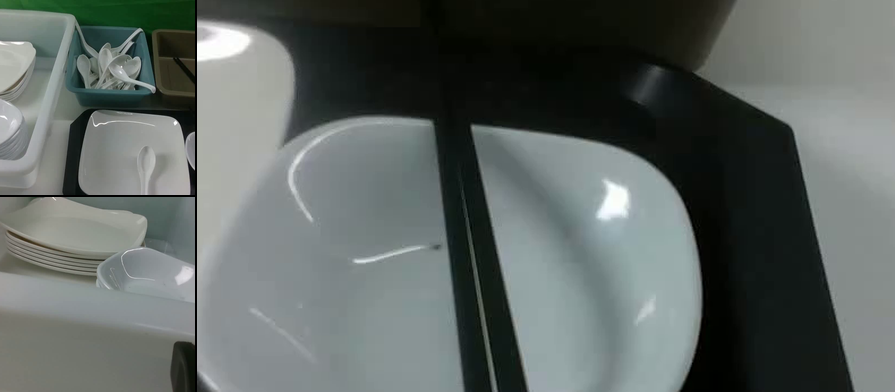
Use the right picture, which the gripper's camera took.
**What distance separates the surface at (829, 330) from the camera? No need to be exact. Spell it out.**
twenty-five centimetres

**What distance separates the surface at (206, 323) from the camera? No need to be exact. Spell it out.**
twenty-four centimetres

**What distance separates the surface at (644, 285) from the camera? No need to be exact. Spell it out.**
twenty-seven centimetres

**What distance separates the surface at (236, 109) from the camera? No need to be exact. Spell it out.**
thirty-two centimetres

**What distance separates the surface at (426, 22) from the camera? No need to be exact. Spell it out.**
thirty-eight centimetres

**What distance separates the surface at (273, 20) from the camera? No need to be exact. Spell it out.**
thirty-nine centimetres

**From the camera, how far is the surface at (269, 370)? No need to be exact. Spell it out.**
twenty-four centimetres

**How far from the surface at (829, 330) is the surface at (269, 370)? No need to be exact. Spell it out.**
fourteen centimetres

